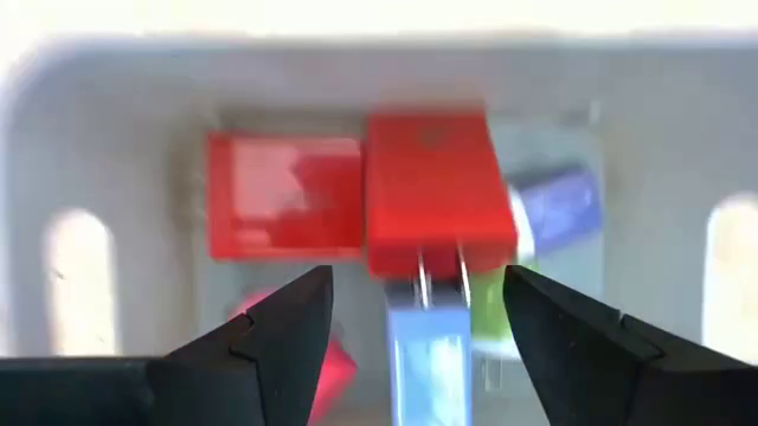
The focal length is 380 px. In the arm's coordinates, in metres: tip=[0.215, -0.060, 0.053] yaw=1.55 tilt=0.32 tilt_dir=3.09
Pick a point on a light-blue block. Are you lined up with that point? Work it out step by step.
Light-blue block: pixel (426, 354)
Spot straight below the gripper: (414, 272)
Offset right in the image ≈ 0.004 m
Offset up in the image ≈ -0.026 m
Image right, in the arm's axes = (cos(yaw), sin(yaw)) = (cos(1.55), sin(1.55)) = (0.021, 1.000)
Image up, in the arm's axes = (-sin(yaw), cos(yaw)) = (-1.000, 0.021)
Move = offset right * image right + offset up * image up = 0.004 * (0.021, 1.000) + (-0.026) * (-1.000, 0.021) = (0.026, 0.003) m
New position = tip + move = (0.215, -0.060) + (0.026, 0.003) = (0.241, -0.057) m
Length of the move = sqrt(0.026^2 + 0.003^2) = 0.026 m
Lined up (within 0.02 m)? 0.026 >= 0.02, so no
